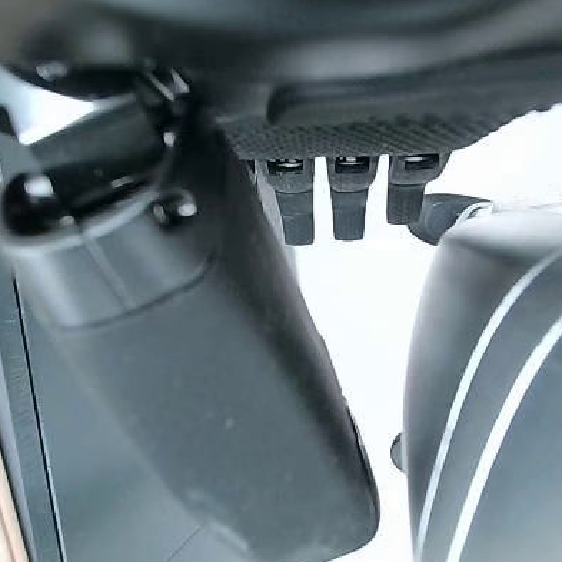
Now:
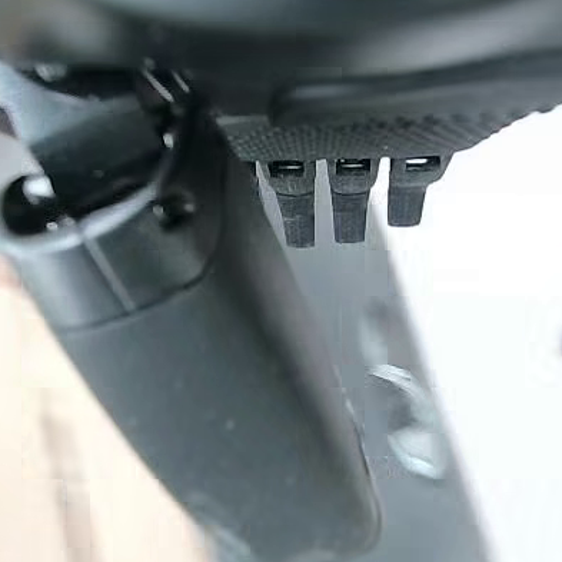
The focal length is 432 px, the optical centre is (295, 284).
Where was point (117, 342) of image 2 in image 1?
on the gripper
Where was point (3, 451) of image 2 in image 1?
out of view
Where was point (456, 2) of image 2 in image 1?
on the gripper
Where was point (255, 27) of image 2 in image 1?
on the gripper
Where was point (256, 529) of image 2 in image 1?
on the gripper
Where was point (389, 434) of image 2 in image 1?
hidden
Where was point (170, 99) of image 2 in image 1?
on the gripper
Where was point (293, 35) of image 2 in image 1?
on the gripper
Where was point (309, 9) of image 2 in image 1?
on the gripper
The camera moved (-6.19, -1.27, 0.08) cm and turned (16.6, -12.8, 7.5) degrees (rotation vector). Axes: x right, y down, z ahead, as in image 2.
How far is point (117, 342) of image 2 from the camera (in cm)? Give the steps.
Match in image 1: it moves with the camera, so can't triangulate
Estimated depth ~ 6.2 cm
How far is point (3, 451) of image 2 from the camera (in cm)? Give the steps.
Match in image 1: out of view, so can't triangulate
Estimated depth ~ 23.1 cm
